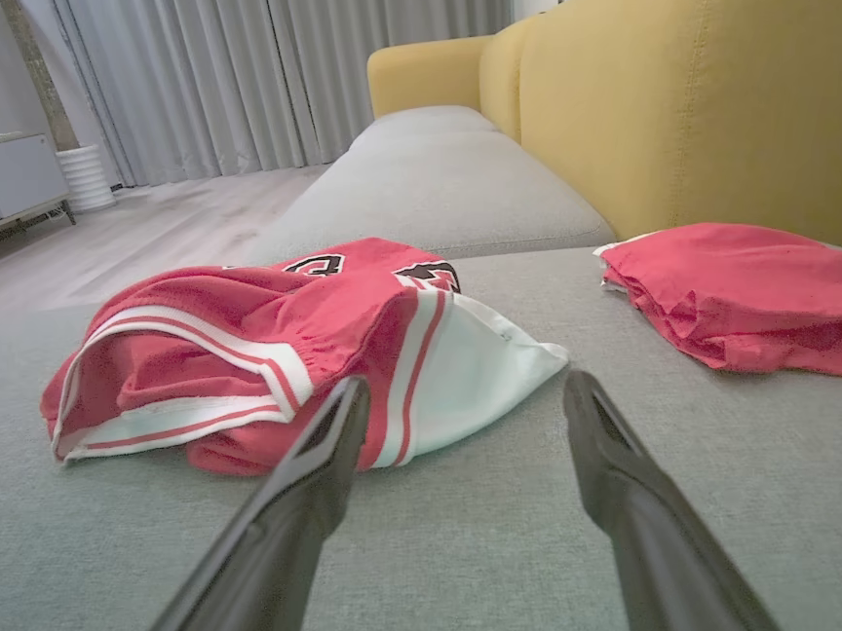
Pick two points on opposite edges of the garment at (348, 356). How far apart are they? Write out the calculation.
Actual span ≈ 27.8 cm
Edge pixels: (41, 407), (520, 329)
Span in the image = √((520 - 41)² + (407 - 329)²) = 485 px
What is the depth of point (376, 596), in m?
0.19
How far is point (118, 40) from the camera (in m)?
3.19
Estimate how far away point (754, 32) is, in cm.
50.6
